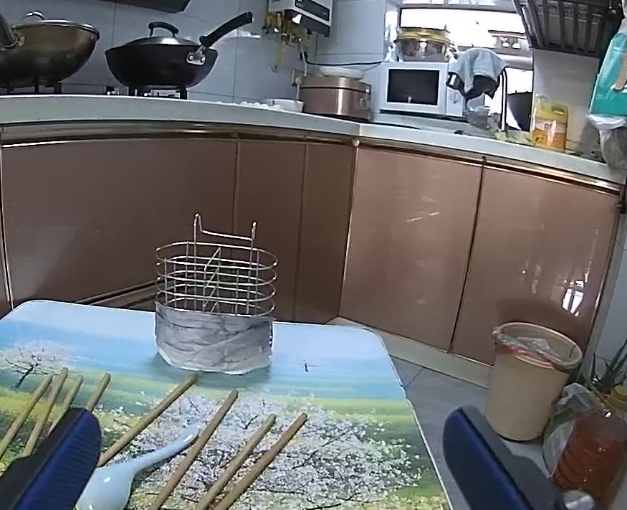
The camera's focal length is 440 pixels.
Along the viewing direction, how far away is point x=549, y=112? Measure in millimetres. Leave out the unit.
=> 1497
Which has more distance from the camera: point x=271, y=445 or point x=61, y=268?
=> point x=61, y=268
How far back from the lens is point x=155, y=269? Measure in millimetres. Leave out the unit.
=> 867
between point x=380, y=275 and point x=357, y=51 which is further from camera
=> point x=357, y=51
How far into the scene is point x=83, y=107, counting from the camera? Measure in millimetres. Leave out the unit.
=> 638
